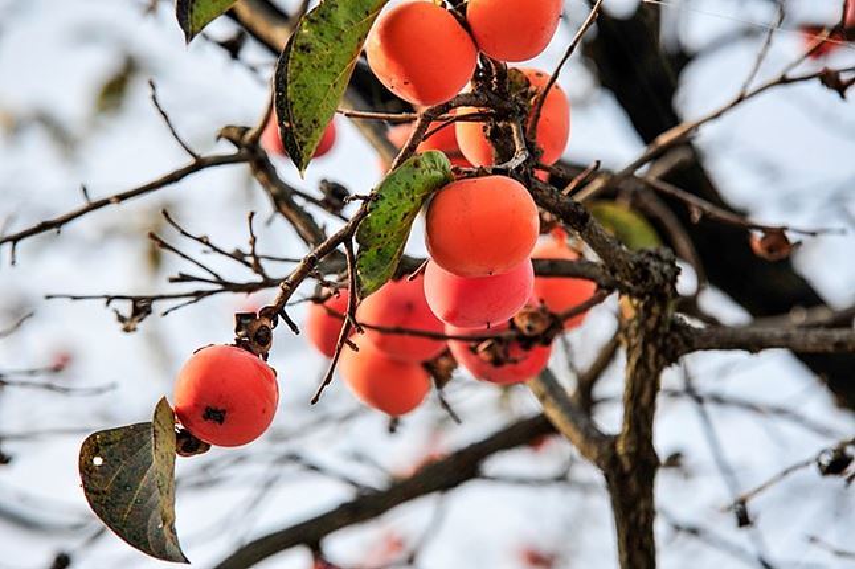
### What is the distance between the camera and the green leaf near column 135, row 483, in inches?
34.2 in.

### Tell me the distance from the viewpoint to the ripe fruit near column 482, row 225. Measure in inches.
33.2 in.

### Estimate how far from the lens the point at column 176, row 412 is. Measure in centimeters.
90.8 cm.

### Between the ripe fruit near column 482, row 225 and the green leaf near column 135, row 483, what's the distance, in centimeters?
22.9 cm.

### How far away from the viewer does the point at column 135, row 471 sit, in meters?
0.870 m.

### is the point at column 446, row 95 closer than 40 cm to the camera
No.

